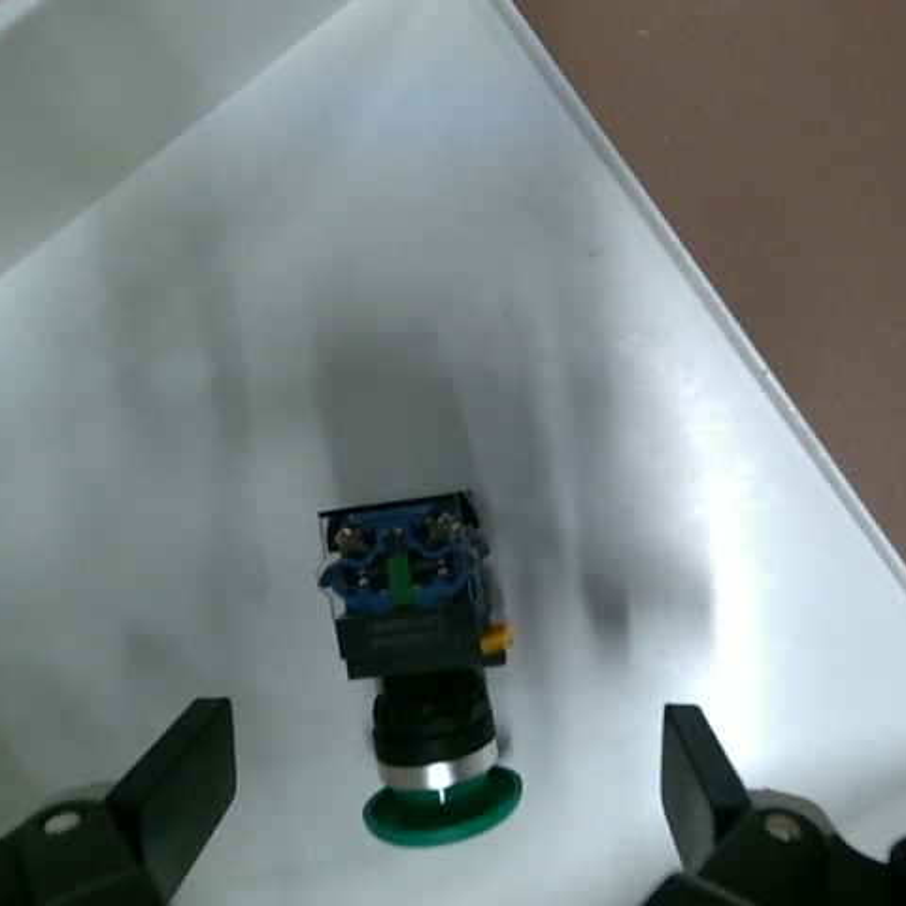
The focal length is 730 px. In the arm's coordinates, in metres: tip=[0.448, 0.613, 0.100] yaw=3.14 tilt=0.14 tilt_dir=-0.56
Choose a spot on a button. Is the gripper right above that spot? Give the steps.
Button: at (414, 652)
Spot straight below the gripper: (456, 717)
Error right in the image ≈ -0.010 m
Error up in the image ≈ 0.015 m
Image right, in the arm's axes = (cos(yaw), sin(yaw)) = (cos(3.14), sin(3.14)) = (-1.000, 0.002)
Image up, in the arm's axes = (-sin(yaw), cos(yaw)) = (-0.002, -1.000)
Move = error right · image right + error up · image up = -0.010 · (-1.000, 0.002) + 0.015 · (-0.002, -1.000) = (0.010, -0.015) m
Target = tip + move = (0.448, 0.613) + (0.010, -0.015) = (0.458, 0.598) m
Length of the move = √(0.010² + (-0.015)²) = 0.018 m
Lined up (within 0.02 m)? 0.018 < 0.02, so yes
